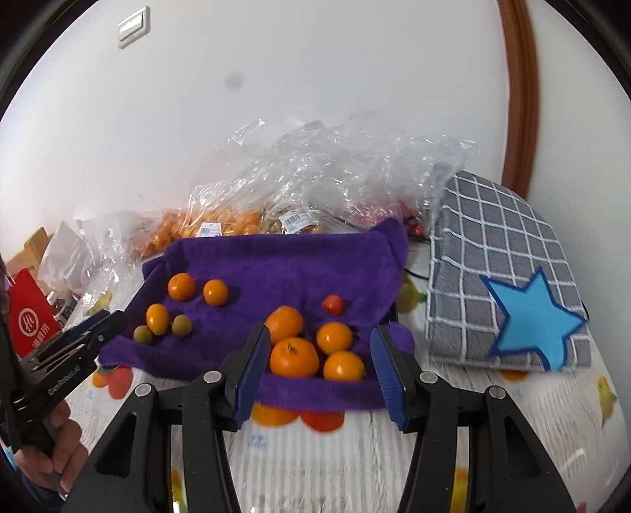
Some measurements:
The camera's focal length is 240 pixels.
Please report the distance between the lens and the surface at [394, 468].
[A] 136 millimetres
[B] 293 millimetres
A
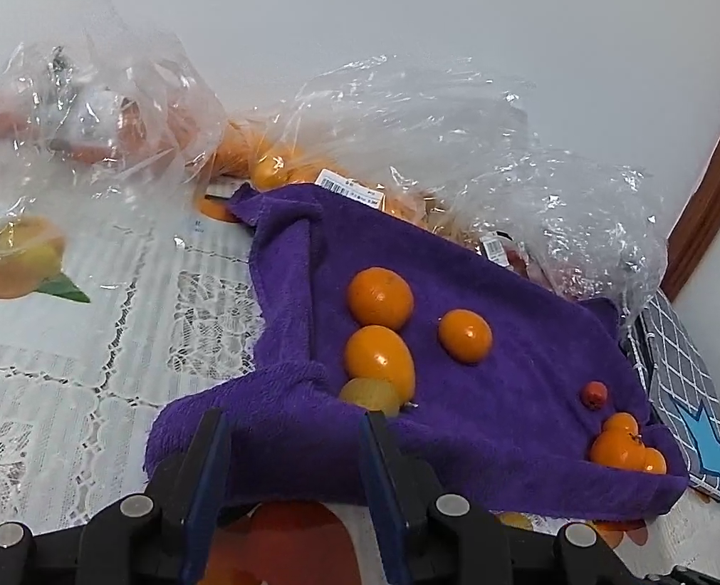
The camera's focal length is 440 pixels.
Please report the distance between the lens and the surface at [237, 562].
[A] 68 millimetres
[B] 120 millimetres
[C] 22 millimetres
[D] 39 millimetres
B
